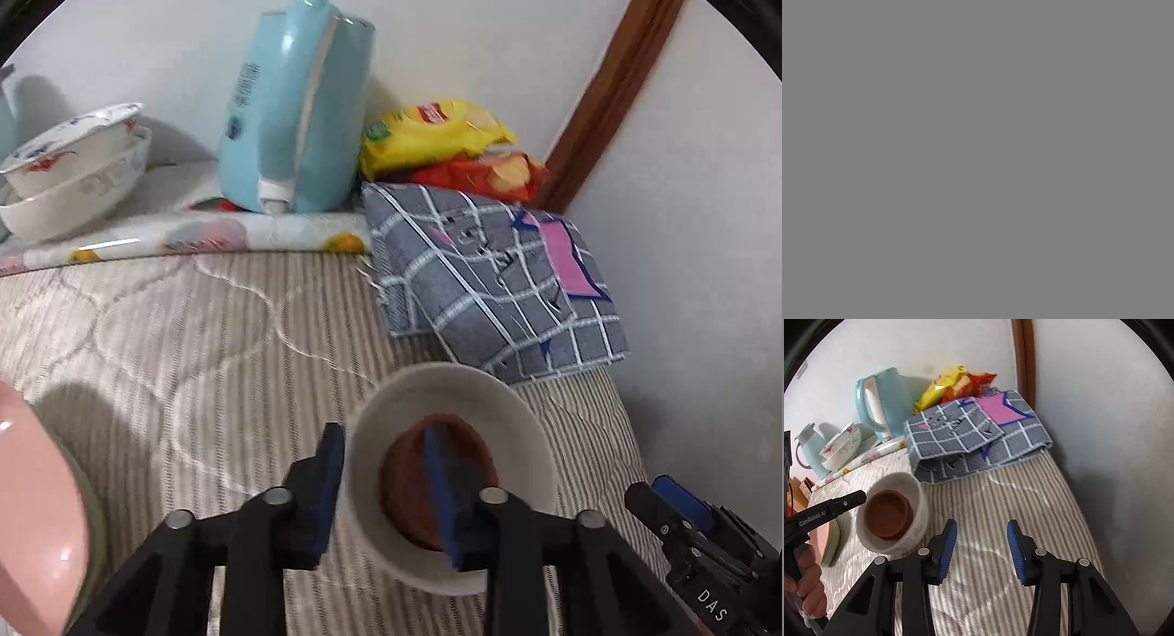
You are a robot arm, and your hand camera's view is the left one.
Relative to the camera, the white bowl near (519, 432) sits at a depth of 17.7 cm.
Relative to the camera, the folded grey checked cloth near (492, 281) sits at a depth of 27.1 cm.
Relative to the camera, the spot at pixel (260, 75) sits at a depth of 20.1 cm.
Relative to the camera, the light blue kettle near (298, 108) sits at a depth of 17.8 cm.
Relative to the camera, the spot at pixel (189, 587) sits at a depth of 4.2 cm.
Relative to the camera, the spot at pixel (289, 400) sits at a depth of 20.0 cm.
